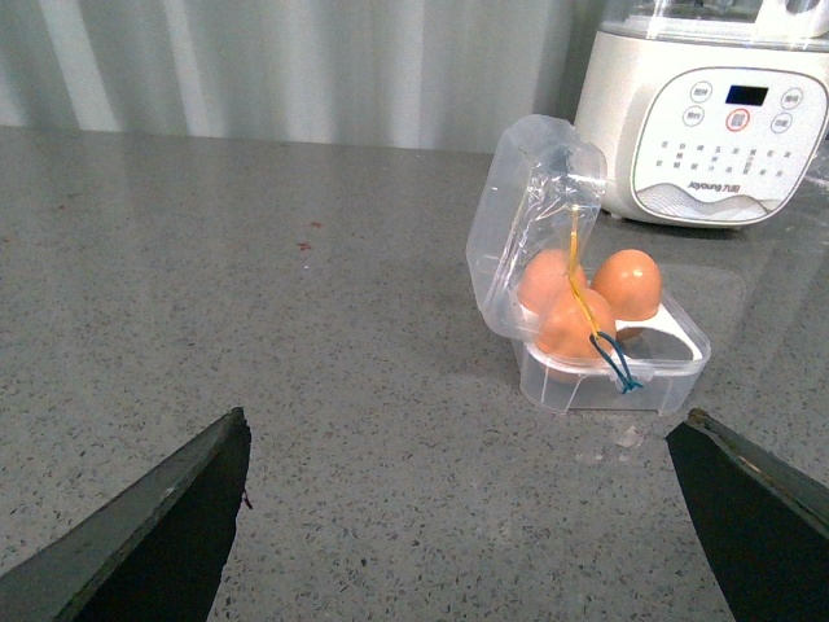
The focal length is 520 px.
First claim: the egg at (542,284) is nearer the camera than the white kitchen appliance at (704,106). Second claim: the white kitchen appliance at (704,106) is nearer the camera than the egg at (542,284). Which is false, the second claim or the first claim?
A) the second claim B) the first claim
A) the second claim
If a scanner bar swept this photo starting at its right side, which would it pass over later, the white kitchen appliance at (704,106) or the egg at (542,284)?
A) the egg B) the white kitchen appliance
A) the egg
